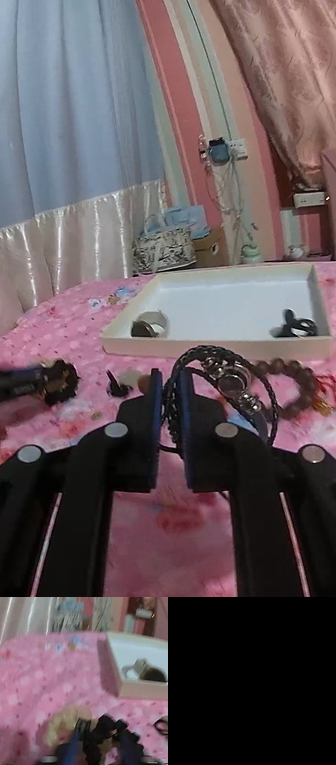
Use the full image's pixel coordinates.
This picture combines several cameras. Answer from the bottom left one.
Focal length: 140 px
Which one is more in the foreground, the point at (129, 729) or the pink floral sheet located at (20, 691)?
the point at (129, 729)
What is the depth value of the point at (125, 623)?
113 centimetres
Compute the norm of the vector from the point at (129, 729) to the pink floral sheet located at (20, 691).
16 centimetres
